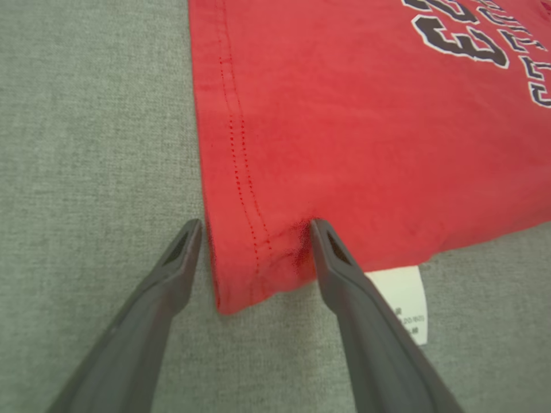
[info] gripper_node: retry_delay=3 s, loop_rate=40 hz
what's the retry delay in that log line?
3 s

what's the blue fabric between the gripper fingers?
the fabric there is actually red, and it looks like part of a garment with printed lettering.

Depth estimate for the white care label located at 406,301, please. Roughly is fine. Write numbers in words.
five inches

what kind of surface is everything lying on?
it's lying on a plain grey-green surface that looks like woven fabric.

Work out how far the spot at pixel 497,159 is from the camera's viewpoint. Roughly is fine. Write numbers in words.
six inches

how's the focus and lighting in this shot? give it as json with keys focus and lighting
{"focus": "a bit soft", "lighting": "fairly even, somewhat dim"}

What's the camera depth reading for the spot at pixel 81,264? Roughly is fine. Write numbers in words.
three inches

